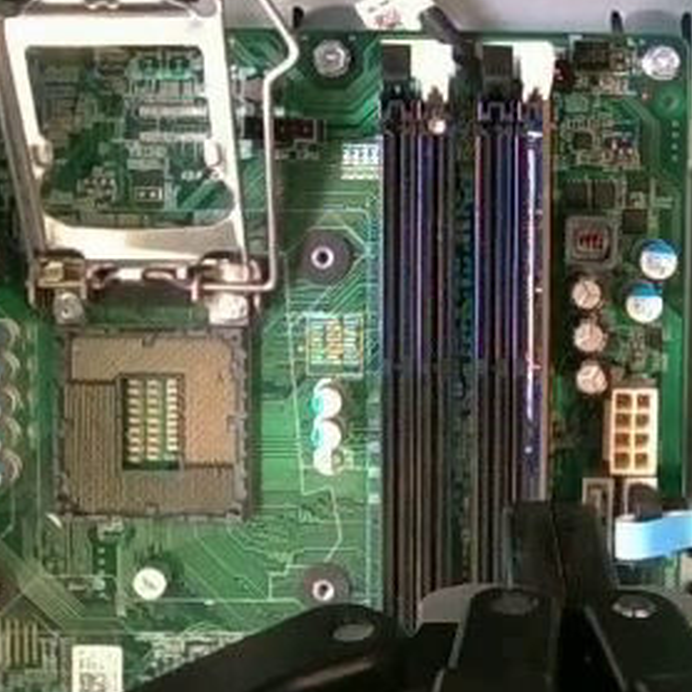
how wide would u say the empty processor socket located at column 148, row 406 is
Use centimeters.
Roughly 4.0 centimeters
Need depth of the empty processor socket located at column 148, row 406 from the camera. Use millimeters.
Roughly 217 millimeters
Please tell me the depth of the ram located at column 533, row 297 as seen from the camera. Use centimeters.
Roughly 20.3 centimeters
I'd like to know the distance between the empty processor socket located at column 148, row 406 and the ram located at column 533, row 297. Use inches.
Roughly 3.5 inches
